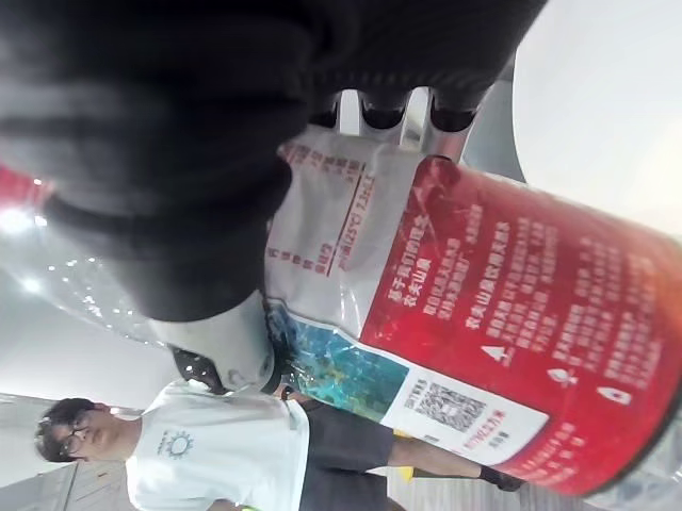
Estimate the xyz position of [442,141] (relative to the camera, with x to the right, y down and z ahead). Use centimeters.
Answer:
(4.2, -4.8, 12.2)

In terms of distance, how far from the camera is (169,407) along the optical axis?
1.042 m

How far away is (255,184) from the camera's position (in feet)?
0.197

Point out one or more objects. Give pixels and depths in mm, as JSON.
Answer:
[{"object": "bottle", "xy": [480, 351], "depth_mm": 81}]

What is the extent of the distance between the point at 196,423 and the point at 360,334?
1136 millimetres

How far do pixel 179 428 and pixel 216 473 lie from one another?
0.179m

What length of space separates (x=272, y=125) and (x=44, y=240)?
0.269ft

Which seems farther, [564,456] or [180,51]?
[564,456]

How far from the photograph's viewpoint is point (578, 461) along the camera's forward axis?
0.083 meters

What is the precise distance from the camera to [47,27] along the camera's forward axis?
35 millimetres

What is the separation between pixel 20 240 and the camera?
0.092 metres

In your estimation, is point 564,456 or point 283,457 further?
point 283,457

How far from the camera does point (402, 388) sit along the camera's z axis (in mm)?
88

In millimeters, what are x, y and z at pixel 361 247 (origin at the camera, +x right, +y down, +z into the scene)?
(7, -5, 83)

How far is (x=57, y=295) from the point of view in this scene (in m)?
0.100

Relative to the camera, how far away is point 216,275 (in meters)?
0.066

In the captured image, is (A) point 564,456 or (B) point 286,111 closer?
(B) point 286,111

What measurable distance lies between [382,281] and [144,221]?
55 mm
